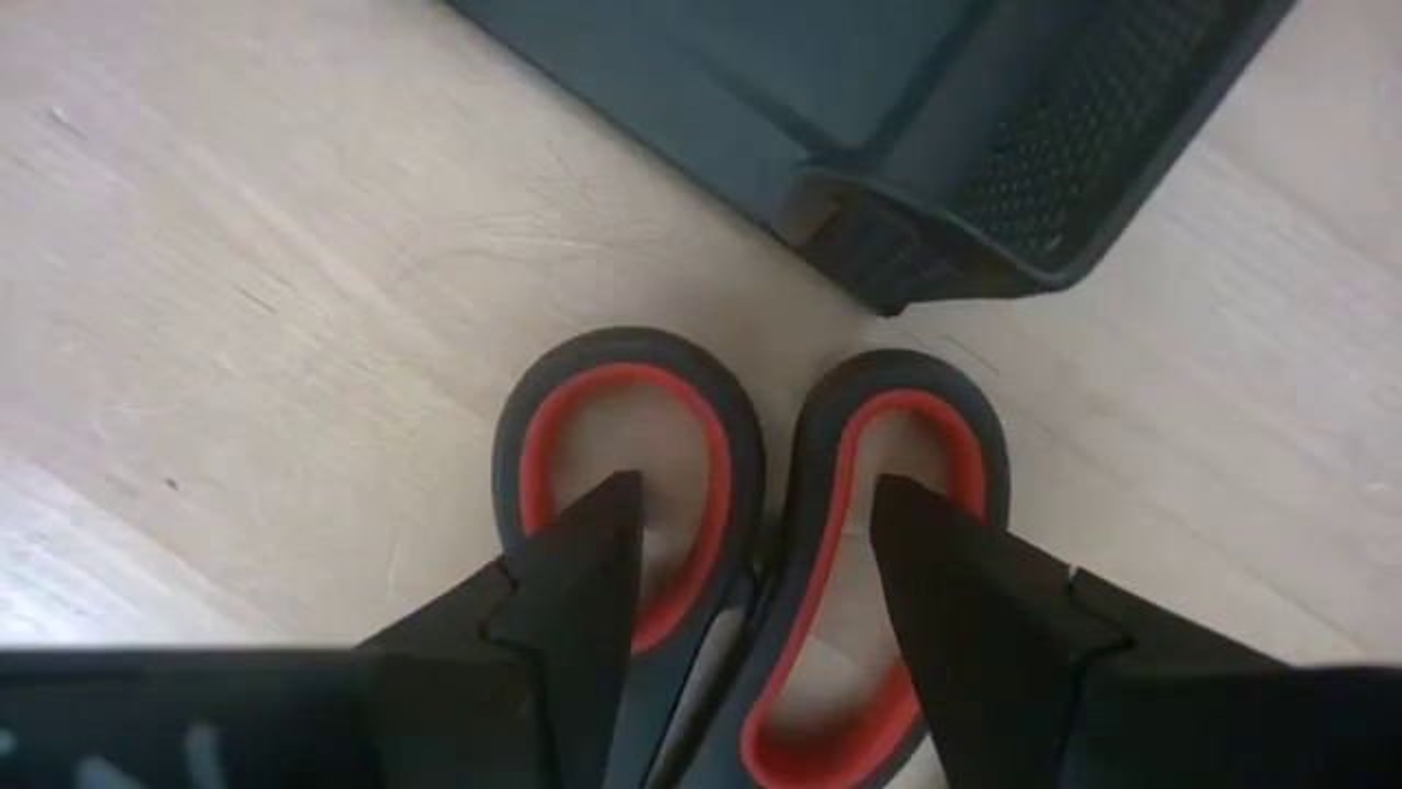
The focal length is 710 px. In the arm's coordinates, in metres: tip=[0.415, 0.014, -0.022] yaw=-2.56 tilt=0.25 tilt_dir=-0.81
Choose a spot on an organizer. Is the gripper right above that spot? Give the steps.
Organizer: pixel (943, 132)
Going straight down, the gripper lands at: (767, 513)
Error right in the image: about 0.020 m
Error up in the image: about 0.053 m
Image right, in the arm's axes = (cos(yaw), sin(yaw)) = (cos(-2.56), sin(-2.56)) = (-0.836, -0.549)
Image up, in the arm's axes = (-sin(yaw), cos(yaw)) = (0.549, -0.836)
Move = error right * image right + error up * image up = 0.020 * (-0.836, -0.549) + 0.053 * (0.549, -0.836) = (0.012, -0.055) m
New position = tip + move = (0.415, 0.014) + (0.012, -0.055) = (0.427, -0.041) m
Length of the move = sqrt(0.012^2 + (-0.055)^2) = 0.056 m
Lined up (within 0.02 m)? 0.056 >= 0.02, so no
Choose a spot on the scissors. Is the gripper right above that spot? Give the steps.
Scissors: pixel (754, 494)
Going straight down, the gripper lands at: (767, 513)
Error right in the image: about -0.002 m
Error up in the image: about 0.007 m
Image right, in the arm's axes = (cos(yaw), sin(yaw)) = (cos(-2.56), sin(-2.56)) = (-0.836, -0.549)
Image up, in the arm's axes = (-sin(yaw), cos(yaw)) = (0.549, -0.836)
Move = error right * image right + error up * image up = -0.002 * (-0.836, -0.549) + 0.007 * (0.549, -0.836) = (0.006, -0.005) m
New position = tip + move = (0.415, 0.014) + (0.006, -0.005) = (0.421, 0.009) m
Length of the move = sqrt(0.006^2 + (-0.005)^2) = 0.008 m
Lined up (within 0.02 m)? 0.008 < 0.02, so yes
